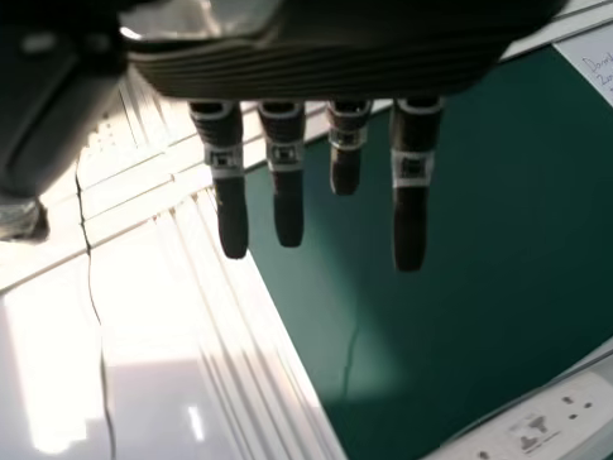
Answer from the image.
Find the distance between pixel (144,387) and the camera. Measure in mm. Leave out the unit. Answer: 607
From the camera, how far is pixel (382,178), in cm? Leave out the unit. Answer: 69.8
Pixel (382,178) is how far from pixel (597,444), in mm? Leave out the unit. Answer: 455
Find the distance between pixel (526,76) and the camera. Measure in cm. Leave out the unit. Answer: 74.4
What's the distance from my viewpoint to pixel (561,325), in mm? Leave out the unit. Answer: 573
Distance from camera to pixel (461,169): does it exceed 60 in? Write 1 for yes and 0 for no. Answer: 0
